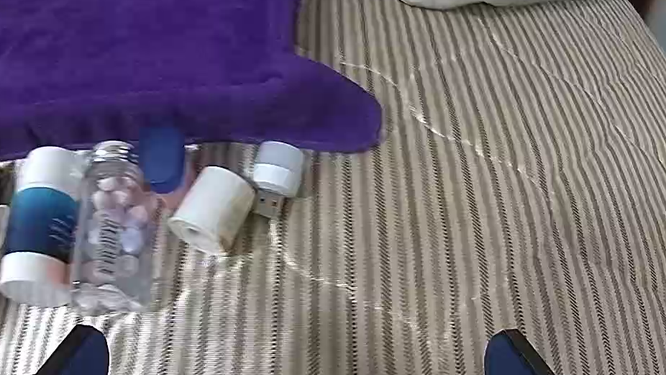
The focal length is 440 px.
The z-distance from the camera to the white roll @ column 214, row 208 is 18.9 centimetres.
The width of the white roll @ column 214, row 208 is 2.8 centimetres.
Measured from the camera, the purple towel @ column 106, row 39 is 28.5 centimetres away.
